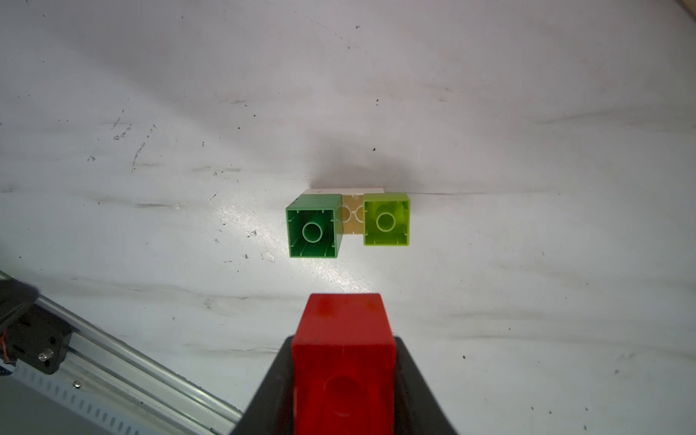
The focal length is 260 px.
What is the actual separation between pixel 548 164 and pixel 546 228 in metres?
0.049

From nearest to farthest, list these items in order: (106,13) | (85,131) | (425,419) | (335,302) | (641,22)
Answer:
(425,419) → (335,302) → (641,22) → (106,13) → (85,131)

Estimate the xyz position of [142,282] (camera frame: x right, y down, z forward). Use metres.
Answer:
(-0.208, 0.061, 0.258)

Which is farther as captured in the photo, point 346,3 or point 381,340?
point 346,3

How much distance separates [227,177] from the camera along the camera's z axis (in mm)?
221

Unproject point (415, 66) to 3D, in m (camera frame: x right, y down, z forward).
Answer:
(0.050, -0.104, 0.187)

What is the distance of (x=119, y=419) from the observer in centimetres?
31.5

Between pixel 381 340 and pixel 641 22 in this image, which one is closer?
pixel 381 340

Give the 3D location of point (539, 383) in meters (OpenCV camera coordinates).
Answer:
(0.180, 0.146, 0.252)

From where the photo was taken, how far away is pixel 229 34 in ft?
0.623

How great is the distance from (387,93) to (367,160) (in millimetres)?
49

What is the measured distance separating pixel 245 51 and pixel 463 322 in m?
0.283

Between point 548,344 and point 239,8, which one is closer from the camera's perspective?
point 239,8

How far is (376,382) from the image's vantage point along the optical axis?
0.077 metres

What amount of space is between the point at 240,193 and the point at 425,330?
0.676 feet

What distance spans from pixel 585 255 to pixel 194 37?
0.353 m

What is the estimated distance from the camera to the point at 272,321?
0.257 meters

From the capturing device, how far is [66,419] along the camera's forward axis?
0.323m

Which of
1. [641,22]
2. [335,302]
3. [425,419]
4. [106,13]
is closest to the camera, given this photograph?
[425,419]

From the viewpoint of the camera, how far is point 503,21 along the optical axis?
17.6 cm

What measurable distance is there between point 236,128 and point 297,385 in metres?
0.192

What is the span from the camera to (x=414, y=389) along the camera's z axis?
0.231 feet

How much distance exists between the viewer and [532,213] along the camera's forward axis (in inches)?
8.26
